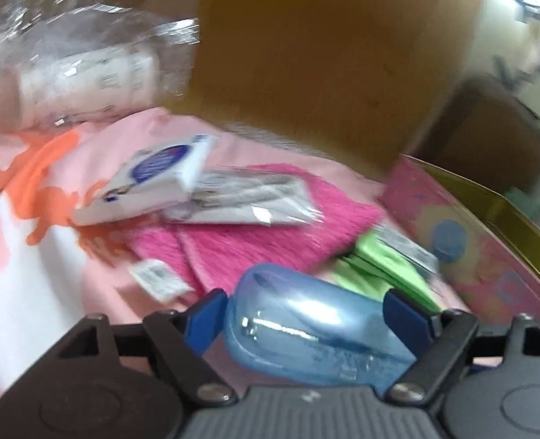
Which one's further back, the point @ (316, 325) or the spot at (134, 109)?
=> The spot at (134, 109).
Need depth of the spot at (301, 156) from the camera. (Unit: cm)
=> 42.1 cm.
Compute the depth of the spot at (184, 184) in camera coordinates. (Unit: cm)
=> 18.2 cm.
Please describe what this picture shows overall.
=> A black gripper reaches toward a glossy blue rounded object in the foreground. Behind it is a blurry jumble of things on a pale cloth with orange patches, including bright pink fabric, something green, and clear or silvery packaging. A pink open-topped box stands at the right, and the background is brown.
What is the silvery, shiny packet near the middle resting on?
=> It is resting on bright pink fabric.
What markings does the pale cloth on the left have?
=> It has orange patches on a pale pinkish-white background.
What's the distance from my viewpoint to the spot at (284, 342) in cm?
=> 12.5 cm.
